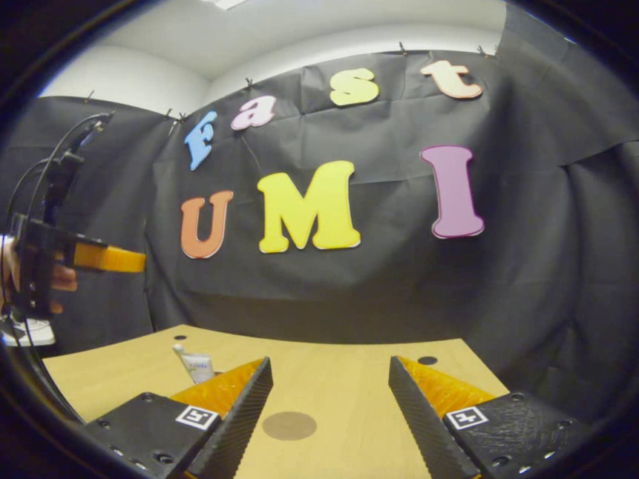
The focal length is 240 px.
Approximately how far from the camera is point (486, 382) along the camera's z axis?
330 millimetres

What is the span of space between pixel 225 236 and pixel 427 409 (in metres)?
0.950

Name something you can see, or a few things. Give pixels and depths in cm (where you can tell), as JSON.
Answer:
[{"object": "toothpaste tube", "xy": [197, 365]}, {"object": "round brown coaster", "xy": [289, 425], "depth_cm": 30.0}]

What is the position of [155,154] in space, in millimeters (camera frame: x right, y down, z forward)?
(-1146, -691, 1256)

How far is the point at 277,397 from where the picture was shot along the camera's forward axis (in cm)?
40.8

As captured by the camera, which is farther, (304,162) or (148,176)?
(148,176)

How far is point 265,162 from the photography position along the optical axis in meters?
0.917

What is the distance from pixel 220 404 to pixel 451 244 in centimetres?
68.8

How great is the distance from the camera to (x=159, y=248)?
1.086 m

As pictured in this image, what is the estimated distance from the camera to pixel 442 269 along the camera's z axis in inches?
24.42

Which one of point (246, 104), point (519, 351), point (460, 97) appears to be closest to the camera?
point (519, 351)

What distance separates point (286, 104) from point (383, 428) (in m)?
1.315

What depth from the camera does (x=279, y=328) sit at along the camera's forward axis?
2.535ft

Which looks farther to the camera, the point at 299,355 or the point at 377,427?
the point at 299,355

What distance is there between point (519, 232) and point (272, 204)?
83.7 centimetres

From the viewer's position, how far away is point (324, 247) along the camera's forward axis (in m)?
0.747

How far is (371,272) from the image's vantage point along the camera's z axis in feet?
2.255

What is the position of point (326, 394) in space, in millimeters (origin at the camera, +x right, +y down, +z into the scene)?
(9, 381, 413)
